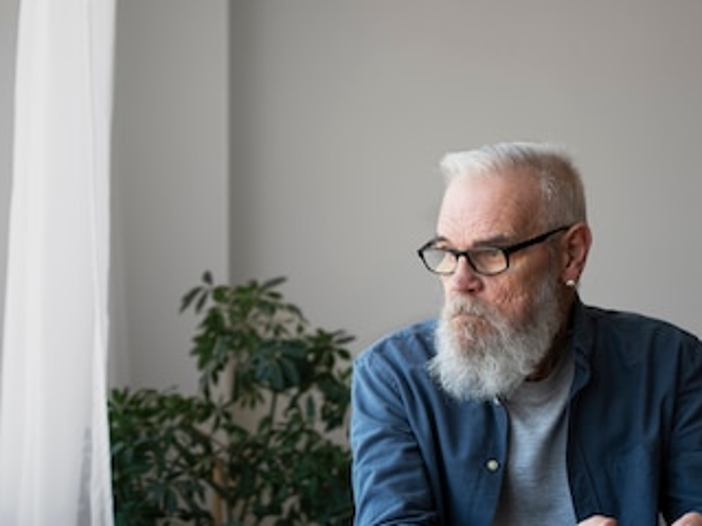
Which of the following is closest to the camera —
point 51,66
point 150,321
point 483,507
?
point 483,507

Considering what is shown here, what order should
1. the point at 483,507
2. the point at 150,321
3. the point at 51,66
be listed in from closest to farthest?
the point at 483,507, the point at 51,66, the point at 150,321

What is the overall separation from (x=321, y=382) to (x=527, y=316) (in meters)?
1.55

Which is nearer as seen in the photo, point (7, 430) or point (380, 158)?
point (7, 430)

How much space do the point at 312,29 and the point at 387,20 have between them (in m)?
0.24

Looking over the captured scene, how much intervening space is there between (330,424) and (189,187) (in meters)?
1.05

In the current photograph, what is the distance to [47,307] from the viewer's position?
10.2 ft

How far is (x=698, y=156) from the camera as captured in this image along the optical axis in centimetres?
505

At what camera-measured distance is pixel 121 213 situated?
15.0 feet

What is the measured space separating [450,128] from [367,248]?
470mm

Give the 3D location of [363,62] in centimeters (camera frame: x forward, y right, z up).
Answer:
(497, 4, 64)

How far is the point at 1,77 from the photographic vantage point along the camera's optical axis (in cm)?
373

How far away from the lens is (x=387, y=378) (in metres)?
2.43

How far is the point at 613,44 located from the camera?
504cm

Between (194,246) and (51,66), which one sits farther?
(194,246)

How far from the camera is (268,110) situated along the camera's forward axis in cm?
492

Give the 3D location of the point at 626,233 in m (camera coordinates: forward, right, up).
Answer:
(5.00, 0.88, 0.09)

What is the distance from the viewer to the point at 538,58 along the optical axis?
5009 millimetres

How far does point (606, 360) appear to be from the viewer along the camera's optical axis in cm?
244

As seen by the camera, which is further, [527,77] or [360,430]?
[527,77]

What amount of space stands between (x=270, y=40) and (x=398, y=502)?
293cm

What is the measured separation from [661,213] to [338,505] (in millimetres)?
1762

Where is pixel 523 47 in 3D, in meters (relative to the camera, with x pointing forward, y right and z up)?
(5.01, 0.55, 0.69)
